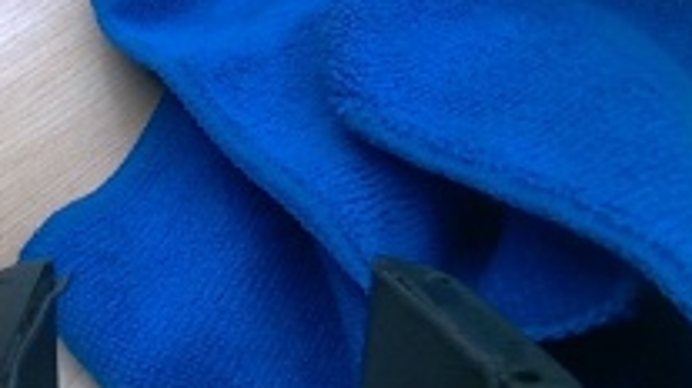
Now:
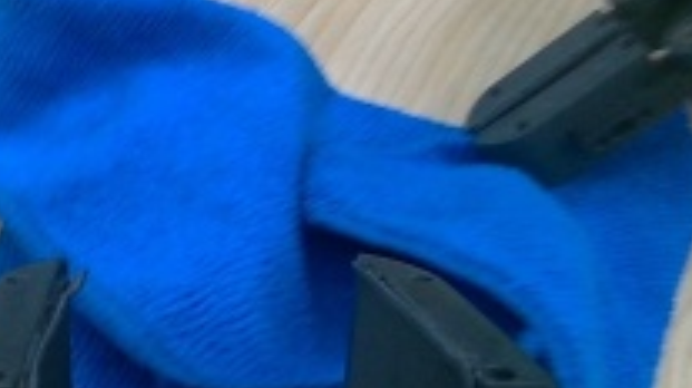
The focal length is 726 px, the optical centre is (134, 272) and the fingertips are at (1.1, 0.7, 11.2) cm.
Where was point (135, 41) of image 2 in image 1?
out of view
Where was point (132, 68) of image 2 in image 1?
out of view
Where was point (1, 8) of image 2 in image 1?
out of view
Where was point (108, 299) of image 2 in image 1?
[280, 172]
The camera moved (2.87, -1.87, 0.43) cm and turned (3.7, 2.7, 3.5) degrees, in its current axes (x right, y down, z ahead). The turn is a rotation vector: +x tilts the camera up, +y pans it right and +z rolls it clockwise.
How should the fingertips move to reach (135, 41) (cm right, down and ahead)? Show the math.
Match in image 1: out of view, so can't triangulate
Depth by eye ≈ 18.6 cm
Right of the camera = (x - centre x) × depth / focal length = (135 - 134) × 18.6 / 726 = 0.0 cm
Down from the camera = (y - centre y) × depth / focal length = (41 - 272) × 18.6 / 726 = -5.9 cm
From the fingertips = (right, down, depth) - fingertips = (0.0, -5.9, 18.6) - (1.1, 0.7, 11.2) = (-1.1, -6.6, 7.4) cm
If I closed now, would that point be between the fingertips? no
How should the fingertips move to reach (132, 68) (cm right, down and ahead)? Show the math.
Match in image 1: out of view, so can't triangulate
Depth by eye ≈ 18.7 cm
Right of the camera = (x - centre x) × depth / focal length = (132 - 134) × 18.7 / 726 = -0.1 cm
Down from the camera = (y - centre y) × depth / focal length = (68 - 272) × 18.7 / 726 = -5.3 cm
From the fingertips = (right, down, depth) - fingertips = (-0.1, -5.3, 18.7) - (1.1, 0.7, 11.2) = (-1.2, -6.0, 7.5) cm
If I closed now, would that point be between the fingertips? no
